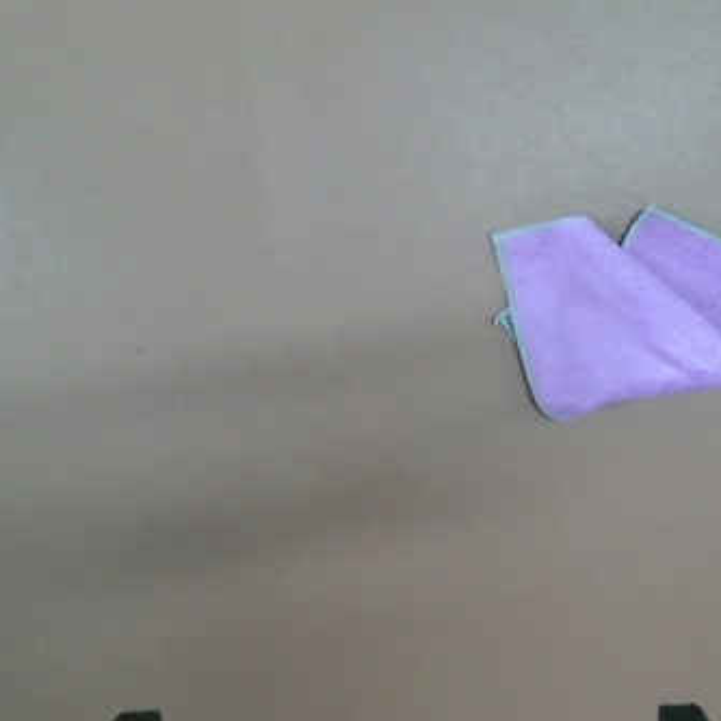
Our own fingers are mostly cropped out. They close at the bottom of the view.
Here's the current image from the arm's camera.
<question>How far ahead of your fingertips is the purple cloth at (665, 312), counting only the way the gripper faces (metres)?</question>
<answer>0.408 metres more.</answer>
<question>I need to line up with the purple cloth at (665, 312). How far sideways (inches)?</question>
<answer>5.7 inches to the right, approximately.</answer>
